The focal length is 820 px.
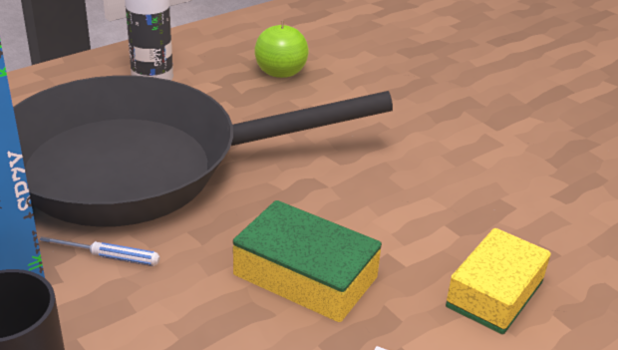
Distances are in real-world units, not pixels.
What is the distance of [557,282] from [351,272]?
20.0 cm

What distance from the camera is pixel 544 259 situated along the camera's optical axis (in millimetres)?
711

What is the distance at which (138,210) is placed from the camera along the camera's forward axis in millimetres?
755

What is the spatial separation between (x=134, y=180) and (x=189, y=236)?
0.339 feet

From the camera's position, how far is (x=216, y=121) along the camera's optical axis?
875 mm

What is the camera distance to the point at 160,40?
3.175 feet

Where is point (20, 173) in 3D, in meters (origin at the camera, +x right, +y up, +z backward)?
(-0.220, 0.002, -0.624)

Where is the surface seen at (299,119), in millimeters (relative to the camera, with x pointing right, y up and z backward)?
(-10, 57, -848)

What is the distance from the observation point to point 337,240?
0.710m

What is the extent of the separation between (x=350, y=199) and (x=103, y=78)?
0.314m

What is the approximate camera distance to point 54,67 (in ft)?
3.360

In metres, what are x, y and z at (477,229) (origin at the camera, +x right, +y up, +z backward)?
(0.164, -0.053, -0.799)

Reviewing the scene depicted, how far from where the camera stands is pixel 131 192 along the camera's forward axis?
813 millimetres

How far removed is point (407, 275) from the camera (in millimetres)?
739

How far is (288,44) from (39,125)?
0.305 m

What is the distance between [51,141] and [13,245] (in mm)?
250

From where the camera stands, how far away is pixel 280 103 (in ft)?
3.212
